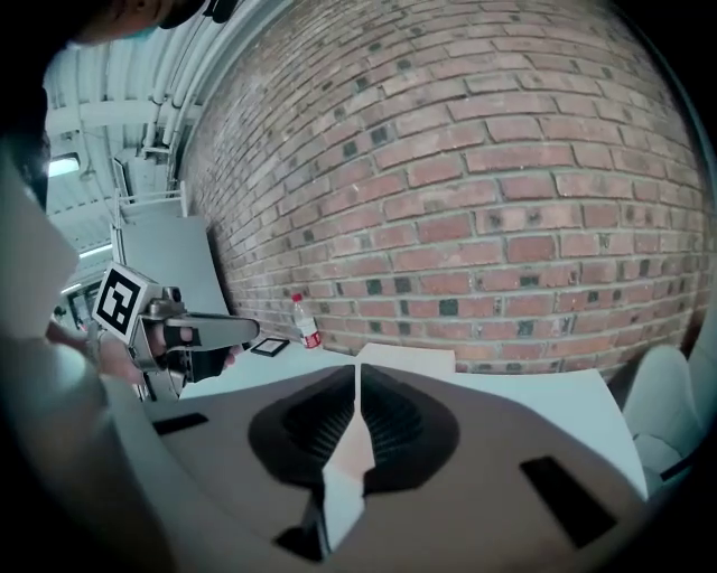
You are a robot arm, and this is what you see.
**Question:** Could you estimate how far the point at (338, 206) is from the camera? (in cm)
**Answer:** 41.4 centimeters

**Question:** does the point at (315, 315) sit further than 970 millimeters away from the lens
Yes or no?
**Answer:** no

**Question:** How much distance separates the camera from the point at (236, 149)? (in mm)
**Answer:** 559 millimeters

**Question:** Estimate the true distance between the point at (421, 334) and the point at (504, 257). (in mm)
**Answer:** 258 millimeters

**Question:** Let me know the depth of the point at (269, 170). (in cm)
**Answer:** 49.7 centimeters

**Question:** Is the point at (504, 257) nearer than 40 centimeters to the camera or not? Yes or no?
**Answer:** yes

